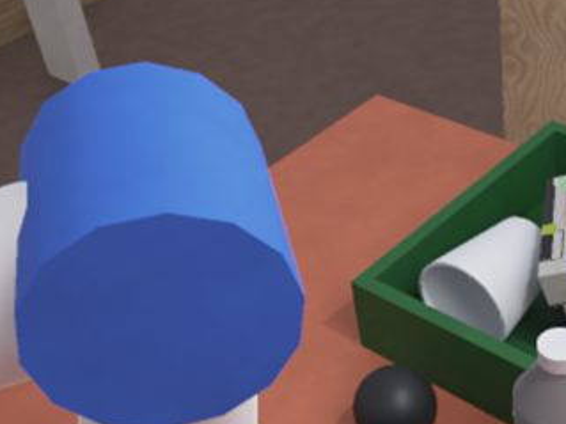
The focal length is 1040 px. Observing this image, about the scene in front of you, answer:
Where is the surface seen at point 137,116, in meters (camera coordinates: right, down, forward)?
(-0.048, -0.032, 0.370)

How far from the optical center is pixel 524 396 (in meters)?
0.682

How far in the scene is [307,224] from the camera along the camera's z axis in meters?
1.077

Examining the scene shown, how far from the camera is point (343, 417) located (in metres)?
0.856

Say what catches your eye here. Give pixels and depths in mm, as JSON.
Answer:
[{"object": "ball", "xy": [394, 405], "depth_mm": 778}]

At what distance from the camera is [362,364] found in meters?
0.901

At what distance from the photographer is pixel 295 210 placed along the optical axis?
1.100m

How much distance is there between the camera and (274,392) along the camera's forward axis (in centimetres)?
89.3

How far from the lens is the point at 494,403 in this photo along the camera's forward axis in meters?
0.816

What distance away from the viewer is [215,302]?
0.344 m
